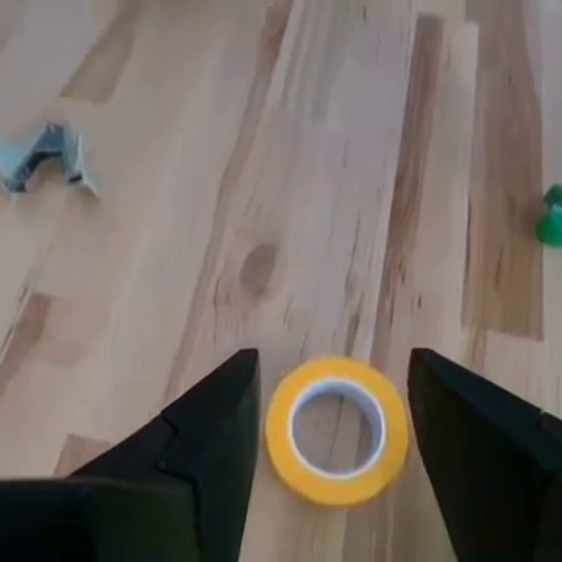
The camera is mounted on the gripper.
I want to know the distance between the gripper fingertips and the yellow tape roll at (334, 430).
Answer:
The yellow tape roll at (334, 430) is 14.2 cm away.
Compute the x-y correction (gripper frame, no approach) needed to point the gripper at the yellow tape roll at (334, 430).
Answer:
The in-plane displacement from the gripper axis to the yellow tape roll at (334, 430) amounts to 0.8 cm right and 9.6 cm down.
